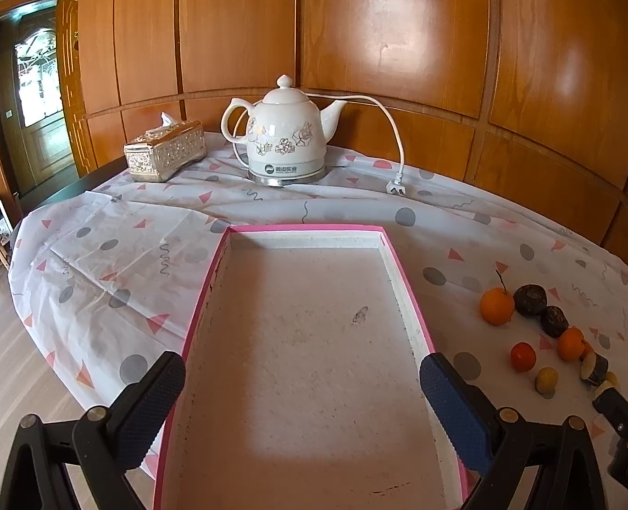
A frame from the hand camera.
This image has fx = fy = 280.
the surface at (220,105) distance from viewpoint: 63.3 centimetres.
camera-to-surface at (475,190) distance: 47.6 centimetres.
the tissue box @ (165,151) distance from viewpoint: 50.2 centimetres.
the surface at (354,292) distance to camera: 28.0 centimetres.
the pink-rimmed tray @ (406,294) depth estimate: 24.8 centimetres.
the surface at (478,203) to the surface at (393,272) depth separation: 17.0 centimetres.
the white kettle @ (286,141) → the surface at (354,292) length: 29.0 centimetres.
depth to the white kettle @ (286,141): 43.9 centimetres.
